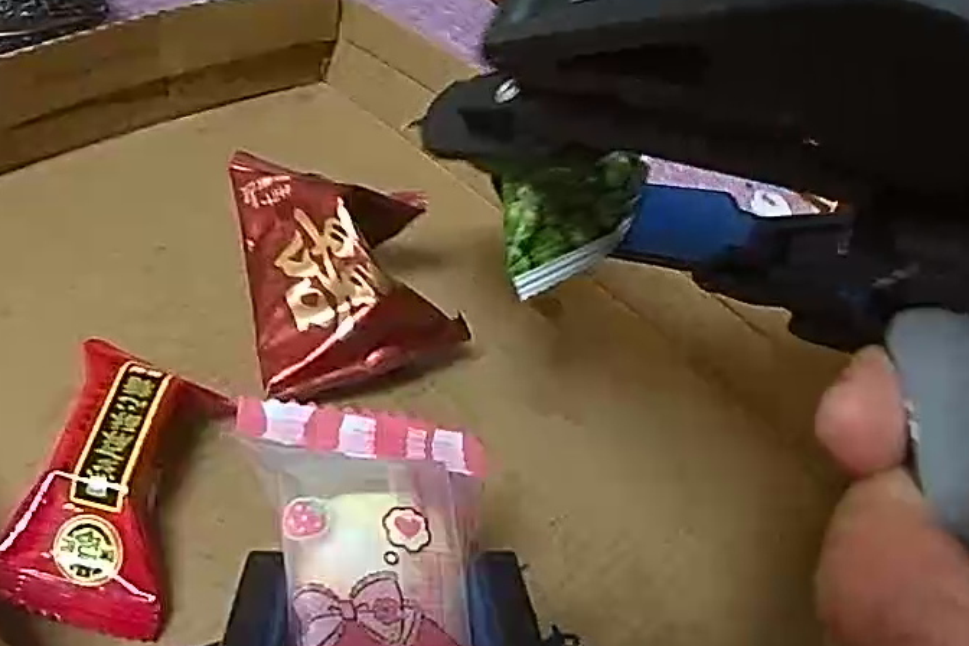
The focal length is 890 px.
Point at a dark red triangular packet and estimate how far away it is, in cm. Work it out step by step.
Position in the image: (332, 286)
Edge pixels: (338, 182), (369, 390)
Size in the image = √((369 - 338)² + (390 - 182)²) = 210 px
Actual size ≈ 5.2 cm
Distance from the camera = focal length · actual size / size in the image = 890 · 5.2 / 210 = 22.0 cm
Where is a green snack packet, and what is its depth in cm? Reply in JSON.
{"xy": [570, 228], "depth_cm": 18.6}
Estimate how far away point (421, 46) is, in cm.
29.7
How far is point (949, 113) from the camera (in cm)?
8.1
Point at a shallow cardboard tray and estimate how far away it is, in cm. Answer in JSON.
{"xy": [43, 113], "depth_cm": 25.7}
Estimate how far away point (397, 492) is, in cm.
12.1
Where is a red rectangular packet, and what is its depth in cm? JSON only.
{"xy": [101, 502], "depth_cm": 16.6}
